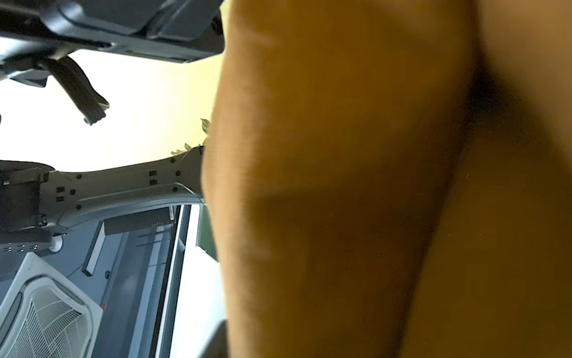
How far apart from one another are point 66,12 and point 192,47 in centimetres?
4.9

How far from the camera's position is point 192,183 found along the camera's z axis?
37.0 centimetres

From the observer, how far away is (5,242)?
328 mm

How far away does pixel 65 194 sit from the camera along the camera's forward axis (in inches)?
13.52

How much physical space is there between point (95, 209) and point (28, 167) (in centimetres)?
8.3

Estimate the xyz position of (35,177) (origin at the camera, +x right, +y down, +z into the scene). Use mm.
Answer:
(-274, -3, 338)

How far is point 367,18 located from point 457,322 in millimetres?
49

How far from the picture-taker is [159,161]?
36.3 centimetres

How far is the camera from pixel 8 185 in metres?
0.33

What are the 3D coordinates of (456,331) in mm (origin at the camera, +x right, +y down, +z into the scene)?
(29, 24, 55)

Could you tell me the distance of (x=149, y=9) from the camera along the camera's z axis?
89mm

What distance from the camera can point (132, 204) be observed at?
14.23 inches

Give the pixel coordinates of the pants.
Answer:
(502, 166)

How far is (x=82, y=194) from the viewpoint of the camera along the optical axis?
0.35 m
